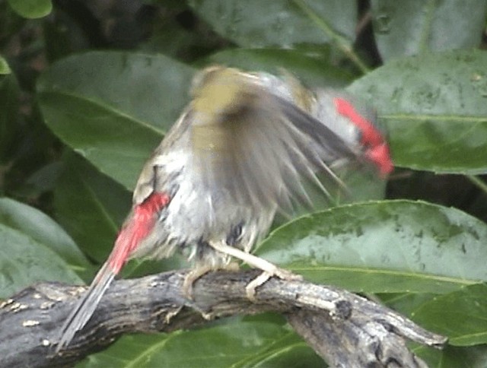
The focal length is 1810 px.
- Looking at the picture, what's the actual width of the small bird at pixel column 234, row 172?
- 5 cm, roughly.
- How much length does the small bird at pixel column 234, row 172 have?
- I'd put the small bird at pixel column 234, row 172 at 10 cm.
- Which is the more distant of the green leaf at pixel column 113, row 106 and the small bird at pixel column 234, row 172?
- Farther: the green leaf
